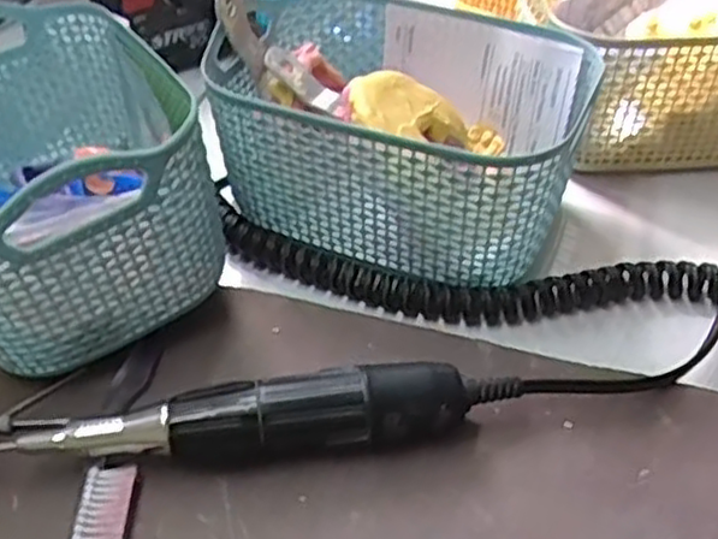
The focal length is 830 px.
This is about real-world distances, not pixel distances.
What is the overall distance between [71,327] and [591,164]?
27.4 cm

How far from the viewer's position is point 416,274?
36.9 centimetres

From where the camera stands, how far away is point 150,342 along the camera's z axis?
338mm

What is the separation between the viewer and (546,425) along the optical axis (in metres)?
0.318

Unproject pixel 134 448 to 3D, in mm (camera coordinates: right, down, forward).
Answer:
(-79, 63, 293)

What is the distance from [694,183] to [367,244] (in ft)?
0.638

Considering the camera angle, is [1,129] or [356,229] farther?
[1,129]

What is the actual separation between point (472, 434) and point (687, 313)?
125 mm

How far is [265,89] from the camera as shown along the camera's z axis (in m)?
0.391

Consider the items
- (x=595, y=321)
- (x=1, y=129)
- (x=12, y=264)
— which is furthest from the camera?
(x=1, y=129)

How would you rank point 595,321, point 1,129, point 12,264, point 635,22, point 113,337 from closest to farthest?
point 12,264
point 113,337
point 595,321
point 1,129
point 635,22

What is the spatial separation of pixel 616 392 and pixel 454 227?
0.299ft

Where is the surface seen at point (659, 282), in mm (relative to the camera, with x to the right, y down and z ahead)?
(136, 6, 374)

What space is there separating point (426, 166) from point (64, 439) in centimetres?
16.7

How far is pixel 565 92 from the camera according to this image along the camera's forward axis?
1.280ft

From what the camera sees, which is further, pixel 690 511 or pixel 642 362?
pixel 642 362

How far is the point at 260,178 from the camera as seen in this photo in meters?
0.373

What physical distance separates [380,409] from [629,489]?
0.095 m

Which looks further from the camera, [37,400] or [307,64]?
[307,64]

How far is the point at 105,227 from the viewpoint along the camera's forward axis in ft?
0.946

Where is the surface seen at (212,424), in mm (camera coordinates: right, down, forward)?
(-51, 54, 289)

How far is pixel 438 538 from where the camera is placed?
28.2cm

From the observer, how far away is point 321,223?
0.373 m
